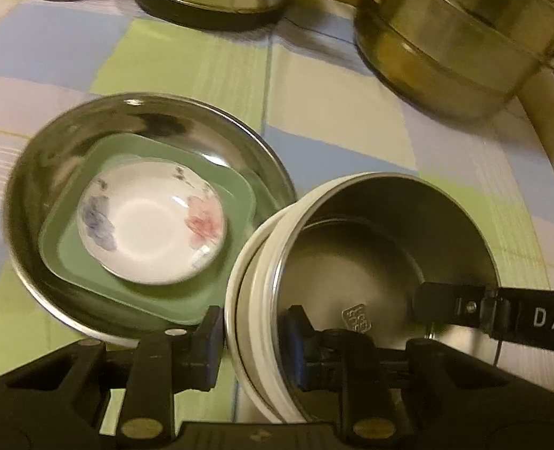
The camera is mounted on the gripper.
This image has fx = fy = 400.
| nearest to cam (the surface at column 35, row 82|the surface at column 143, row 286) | the surface at column 143, row 286 |
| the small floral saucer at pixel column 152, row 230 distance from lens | 281 mm |
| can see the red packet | no |
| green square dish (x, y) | column 78, row 254 |
